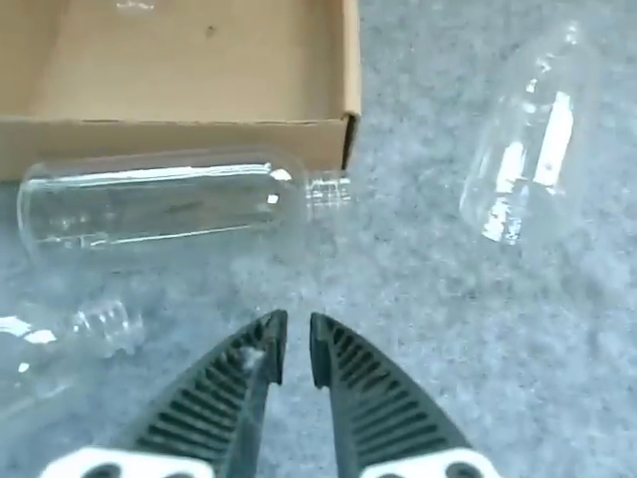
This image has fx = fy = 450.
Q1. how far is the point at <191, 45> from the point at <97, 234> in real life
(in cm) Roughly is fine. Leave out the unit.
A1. 12

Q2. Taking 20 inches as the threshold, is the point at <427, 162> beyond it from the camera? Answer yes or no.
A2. No.

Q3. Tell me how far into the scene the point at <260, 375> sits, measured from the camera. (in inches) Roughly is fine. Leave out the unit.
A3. 4

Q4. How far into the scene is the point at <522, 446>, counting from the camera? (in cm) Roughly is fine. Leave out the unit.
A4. 15

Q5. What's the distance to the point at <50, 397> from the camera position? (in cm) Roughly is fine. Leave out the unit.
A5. 14

